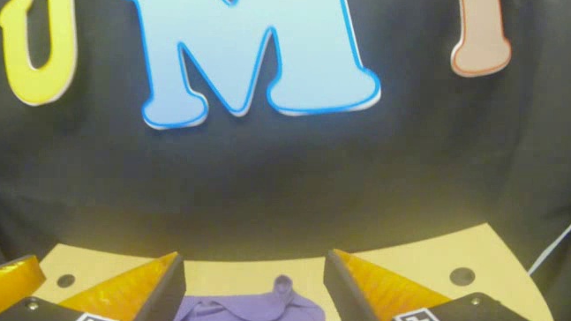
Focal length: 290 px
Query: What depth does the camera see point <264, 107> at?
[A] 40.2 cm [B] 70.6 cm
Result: A
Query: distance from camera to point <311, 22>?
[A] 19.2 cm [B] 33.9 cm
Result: B
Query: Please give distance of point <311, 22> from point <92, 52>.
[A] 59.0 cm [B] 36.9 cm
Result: B
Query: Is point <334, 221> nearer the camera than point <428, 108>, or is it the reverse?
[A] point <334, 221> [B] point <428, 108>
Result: B
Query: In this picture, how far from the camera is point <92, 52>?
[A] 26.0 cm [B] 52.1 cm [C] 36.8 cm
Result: C
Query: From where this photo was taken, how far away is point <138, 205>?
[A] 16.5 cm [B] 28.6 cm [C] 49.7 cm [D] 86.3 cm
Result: C
